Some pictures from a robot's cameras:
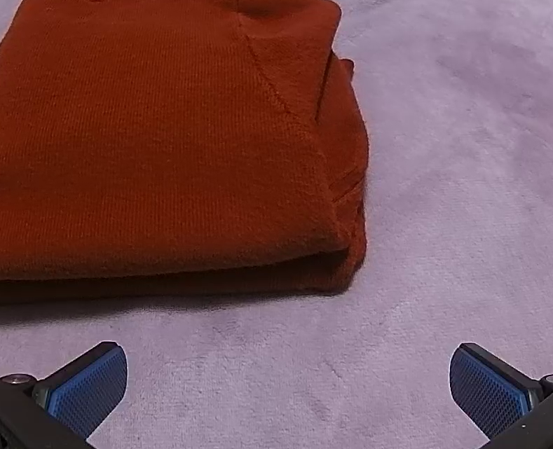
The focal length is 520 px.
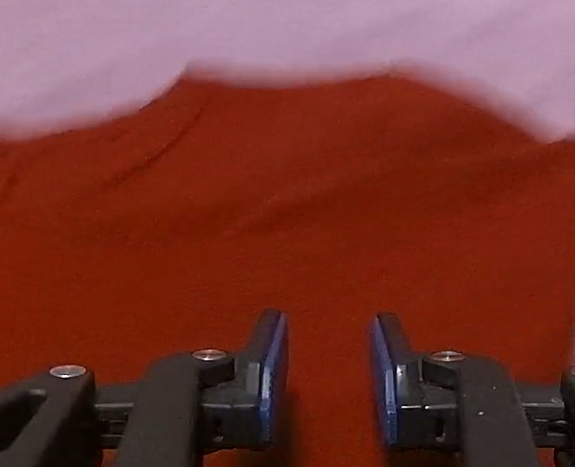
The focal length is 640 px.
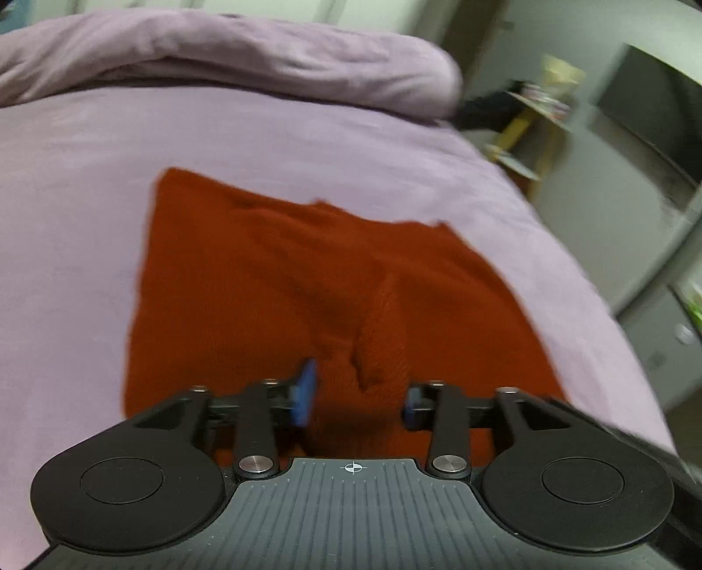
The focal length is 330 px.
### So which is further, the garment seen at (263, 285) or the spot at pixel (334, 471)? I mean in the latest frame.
garment seen at (263, 285)

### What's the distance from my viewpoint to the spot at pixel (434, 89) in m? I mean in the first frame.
0.331

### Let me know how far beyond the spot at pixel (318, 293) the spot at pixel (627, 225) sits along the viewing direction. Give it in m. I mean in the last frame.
1.081

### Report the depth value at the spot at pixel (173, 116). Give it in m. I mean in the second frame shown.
0.293

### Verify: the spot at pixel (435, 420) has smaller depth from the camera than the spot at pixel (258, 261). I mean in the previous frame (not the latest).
yes

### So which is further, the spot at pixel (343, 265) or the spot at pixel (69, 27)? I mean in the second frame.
spot at pixel (69, 27)

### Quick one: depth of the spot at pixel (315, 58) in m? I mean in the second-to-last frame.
0.332

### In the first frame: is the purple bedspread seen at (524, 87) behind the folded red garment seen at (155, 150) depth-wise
yes

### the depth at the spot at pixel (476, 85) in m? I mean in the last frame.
2.343

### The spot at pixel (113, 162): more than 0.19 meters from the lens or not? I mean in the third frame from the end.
yes

